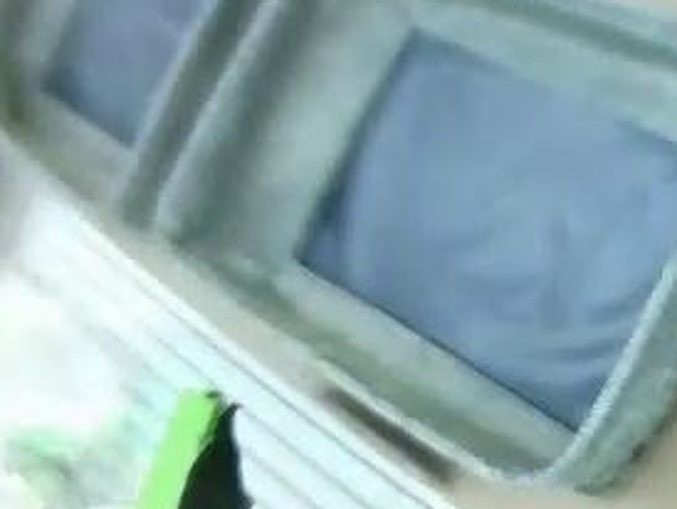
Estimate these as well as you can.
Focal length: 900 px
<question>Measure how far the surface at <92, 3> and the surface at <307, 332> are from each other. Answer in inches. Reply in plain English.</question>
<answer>The actual distance between the surface at <92, 3> and the surface at <307, 332> is close to 15.8 inches.</answer>
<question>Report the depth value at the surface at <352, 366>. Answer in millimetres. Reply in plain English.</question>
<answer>From the lens, the surface at <352, 366> is about 463 millimetres away.</answer>
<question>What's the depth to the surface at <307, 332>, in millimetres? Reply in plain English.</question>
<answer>The surface at <307, 332> appears at a camera distance of 503 millimetres.</answer>
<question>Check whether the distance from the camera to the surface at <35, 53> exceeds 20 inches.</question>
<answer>yes</answer>
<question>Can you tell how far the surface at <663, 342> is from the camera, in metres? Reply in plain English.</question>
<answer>Measured from the camera, the surface at <663, 342> is 0.363 metres away.</answer>
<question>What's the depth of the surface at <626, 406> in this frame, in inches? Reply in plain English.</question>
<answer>The surface at <626, 406> lies at roughly 14.3 inches from the camera.</answer>
